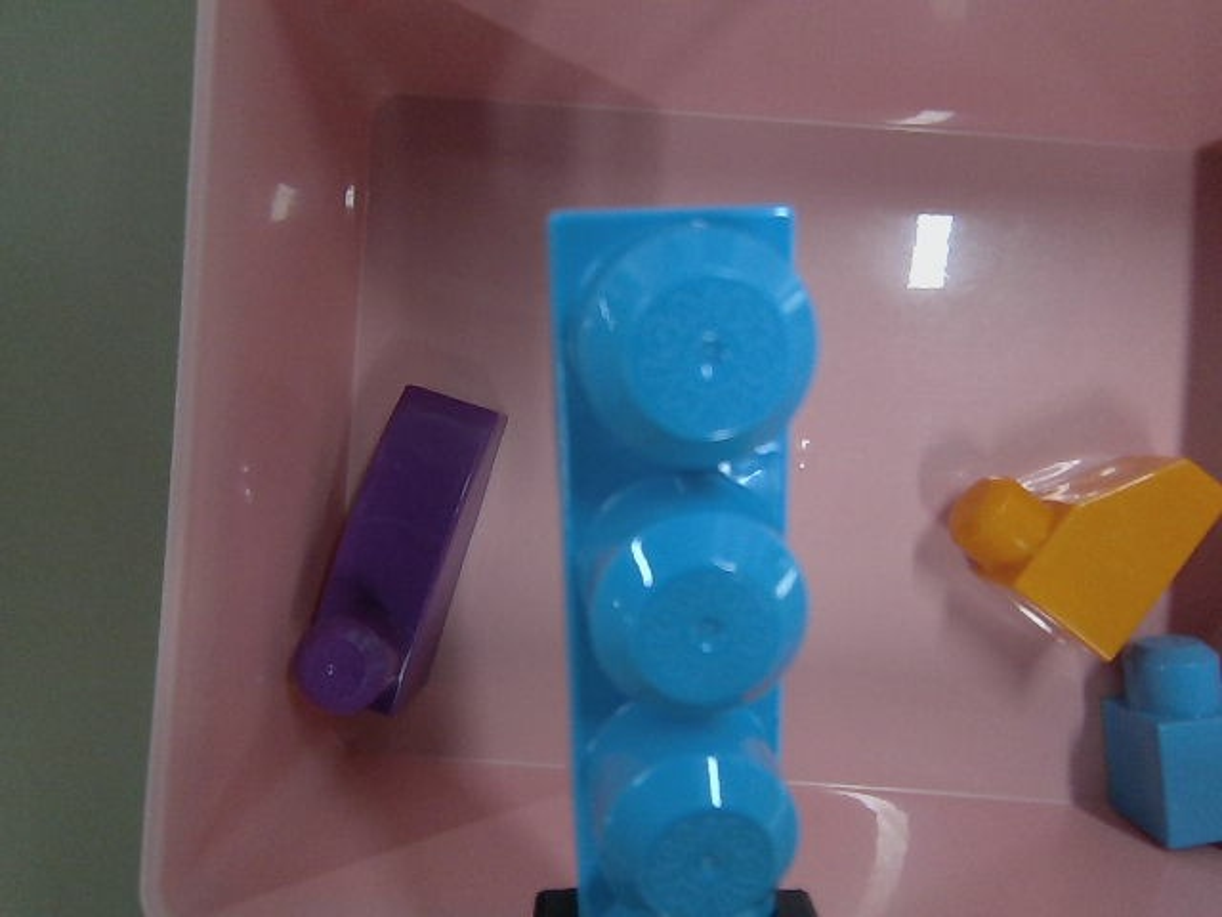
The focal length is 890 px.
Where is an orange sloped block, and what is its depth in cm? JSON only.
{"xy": [1093, 549], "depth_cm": 26.7}
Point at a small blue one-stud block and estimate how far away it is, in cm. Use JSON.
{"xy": [1165, 726], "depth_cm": 27.0}
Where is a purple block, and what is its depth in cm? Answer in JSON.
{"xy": [367, 650], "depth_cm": 24.3}
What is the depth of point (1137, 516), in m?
0.267
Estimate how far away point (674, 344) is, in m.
0.098
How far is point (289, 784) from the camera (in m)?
0.262
